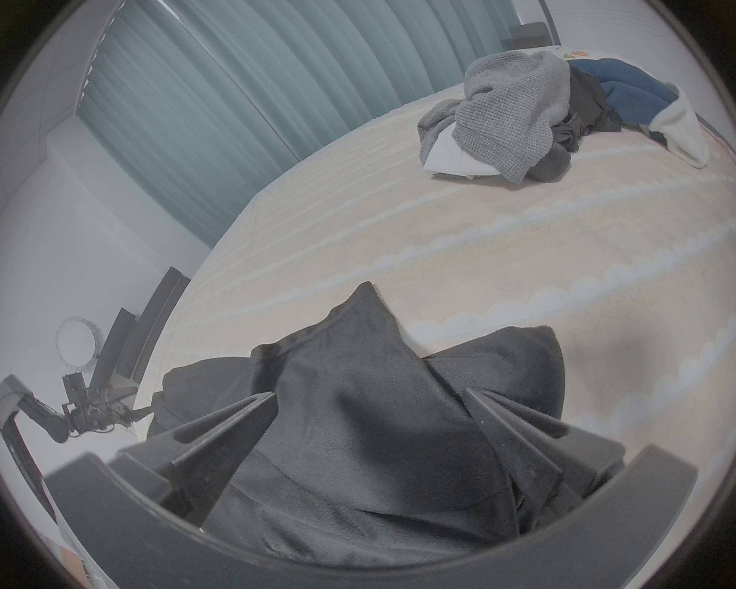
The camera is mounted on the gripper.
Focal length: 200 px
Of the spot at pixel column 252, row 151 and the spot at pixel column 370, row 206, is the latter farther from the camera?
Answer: no
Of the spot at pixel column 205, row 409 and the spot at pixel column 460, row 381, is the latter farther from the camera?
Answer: no
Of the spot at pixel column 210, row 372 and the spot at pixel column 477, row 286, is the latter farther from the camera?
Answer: no
